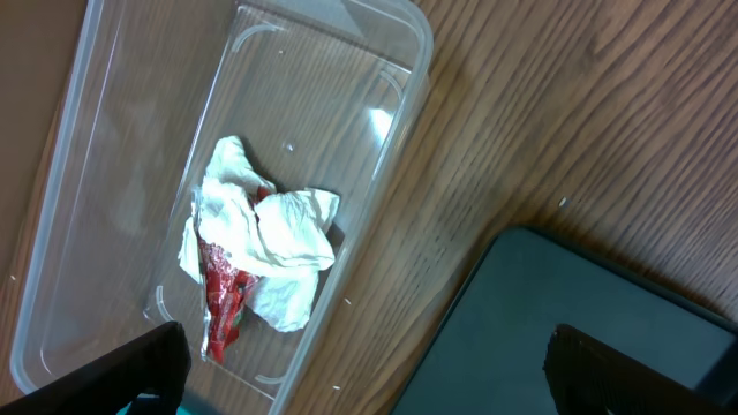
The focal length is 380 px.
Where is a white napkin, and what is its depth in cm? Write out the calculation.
Pixel: (278, 248)
Endpoints: (201, 200), (320, 270)
Apparent size = √((320 - 201)² + (270 - 200)²) = 138 px
Physical size ≈ 10.0 cm
Distance = focal length · physical size / apparent size = 380 · 10.0 / 138 = 27.5 cm
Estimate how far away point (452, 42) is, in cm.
24.5
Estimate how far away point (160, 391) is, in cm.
8.3
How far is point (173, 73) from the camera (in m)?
0.273
